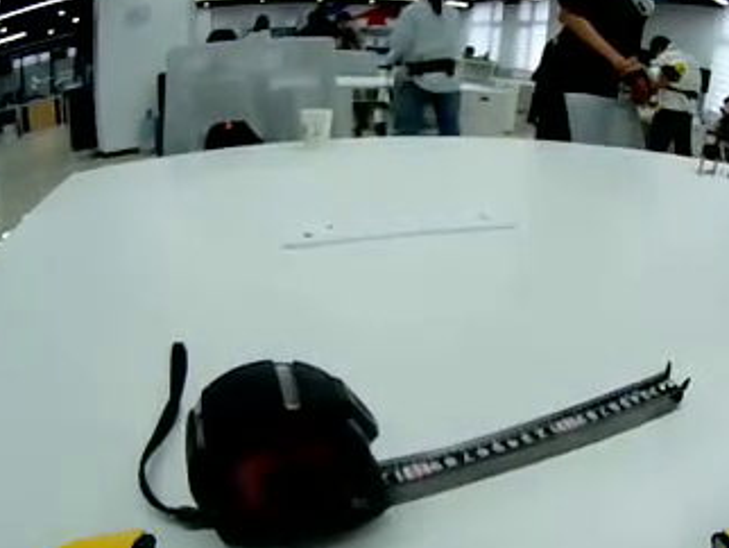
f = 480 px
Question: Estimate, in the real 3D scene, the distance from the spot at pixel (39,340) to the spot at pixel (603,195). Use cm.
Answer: 89.1

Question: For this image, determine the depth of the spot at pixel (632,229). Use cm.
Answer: 64.1

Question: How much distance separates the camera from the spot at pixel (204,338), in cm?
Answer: 38.3

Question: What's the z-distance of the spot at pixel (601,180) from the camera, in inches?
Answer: 36.5

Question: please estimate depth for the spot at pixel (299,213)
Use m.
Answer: 0.653

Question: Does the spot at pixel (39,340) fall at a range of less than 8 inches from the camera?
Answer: no

